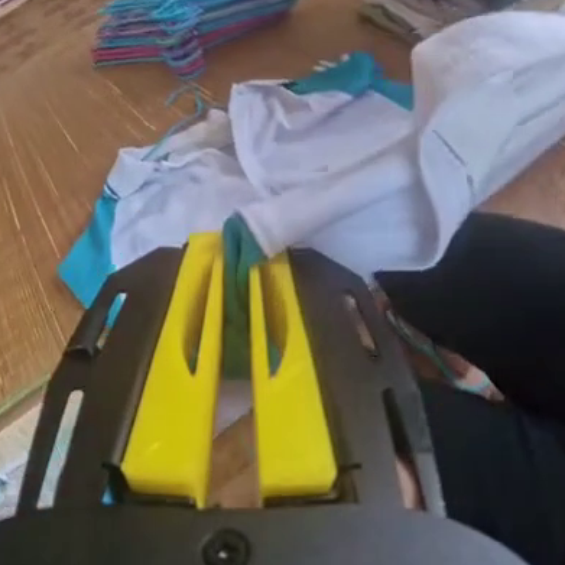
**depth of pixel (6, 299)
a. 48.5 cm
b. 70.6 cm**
a

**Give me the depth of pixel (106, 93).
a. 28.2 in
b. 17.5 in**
a

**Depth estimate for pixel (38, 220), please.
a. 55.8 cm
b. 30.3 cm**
a

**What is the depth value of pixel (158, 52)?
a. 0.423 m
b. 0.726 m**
b

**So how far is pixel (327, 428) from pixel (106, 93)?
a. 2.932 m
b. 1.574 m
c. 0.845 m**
c

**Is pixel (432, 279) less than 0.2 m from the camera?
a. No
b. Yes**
a

